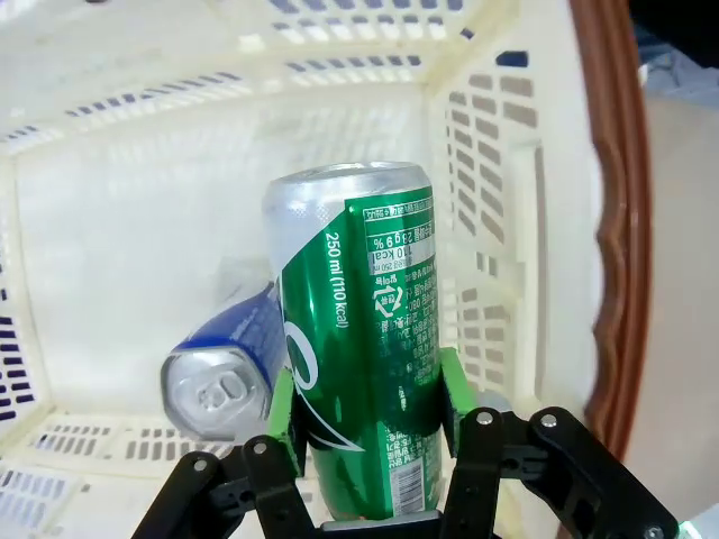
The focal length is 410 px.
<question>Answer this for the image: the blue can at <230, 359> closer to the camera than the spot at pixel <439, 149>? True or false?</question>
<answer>true</answer>
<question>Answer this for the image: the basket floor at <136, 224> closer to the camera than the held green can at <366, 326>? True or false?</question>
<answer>false</answer>
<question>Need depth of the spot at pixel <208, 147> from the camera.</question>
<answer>roughly 26.7cm</answer>
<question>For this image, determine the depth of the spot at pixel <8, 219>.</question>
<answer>roughly 25.6cm</answer>
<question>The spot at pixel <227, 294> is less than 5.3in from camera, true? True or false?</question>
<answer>false</answer>
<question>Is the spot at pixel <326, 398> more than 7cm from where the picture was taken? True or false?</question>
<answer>true</answer>
